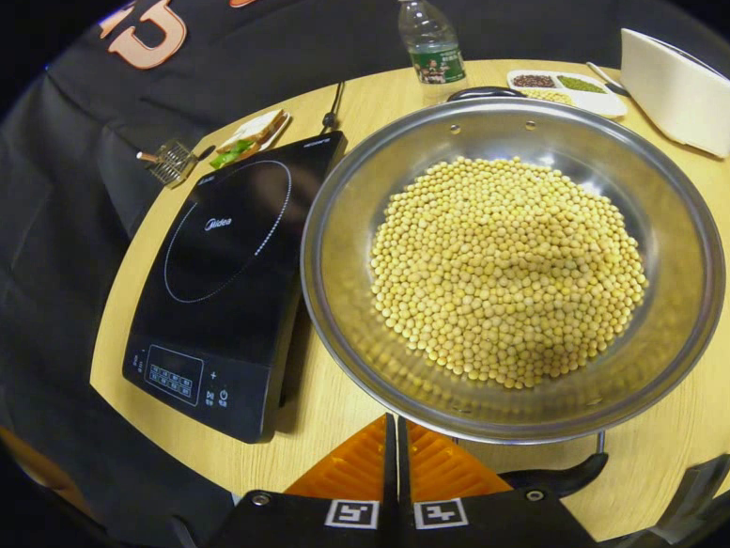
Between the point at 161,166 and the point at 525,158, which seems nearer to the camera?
the point at 525,158

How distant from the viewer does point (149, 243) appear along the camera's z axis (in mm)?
514

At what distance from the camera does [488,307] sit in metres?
0.191

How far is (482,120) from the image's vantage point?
227mm

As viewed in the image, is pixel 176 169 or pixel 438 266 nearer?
pixel 438 266

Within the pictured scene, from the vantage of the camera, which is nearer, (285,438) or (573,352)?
(573,352)

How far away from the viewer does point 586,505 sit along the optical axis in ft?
0.345

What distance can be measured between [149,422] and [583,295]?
49.7 cm

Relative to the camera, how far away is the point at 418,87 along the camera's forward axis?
41.6 centimetres

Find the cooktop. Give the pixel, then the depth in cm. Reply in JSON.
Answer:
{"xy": [226, 291], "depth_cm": 25.0}

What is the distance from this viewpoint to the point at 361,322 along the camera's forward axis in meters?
0.205

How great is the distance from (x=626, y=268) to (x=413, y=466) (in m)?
0.202

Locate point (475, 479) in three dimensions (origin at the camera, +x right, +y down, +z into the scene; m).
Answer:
(0.035, 0.074, 0.074)

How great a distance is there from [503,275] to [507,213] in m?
0.061

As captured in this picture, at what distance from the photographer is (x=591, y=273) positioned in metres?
0.171

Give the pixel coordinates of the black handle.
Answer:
(555,477)

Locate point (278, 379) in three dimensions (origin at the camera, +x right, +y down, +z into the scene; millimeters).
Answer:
(-63, 83, 203)

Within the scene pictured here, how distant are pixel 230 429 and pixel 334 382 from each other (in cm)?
9.3

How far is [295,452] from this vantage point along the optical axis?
20.8cm
